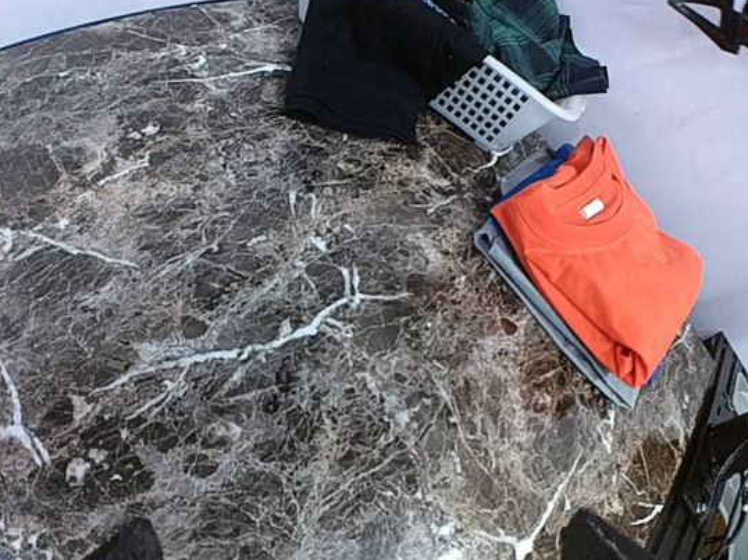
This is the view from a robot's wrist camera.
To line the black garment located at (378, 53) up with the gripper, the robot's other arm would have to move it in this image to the left.
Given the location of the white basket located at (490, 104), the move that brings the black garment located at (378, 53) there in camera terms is 109 mm right, 47 mm down and 9 mm forward.
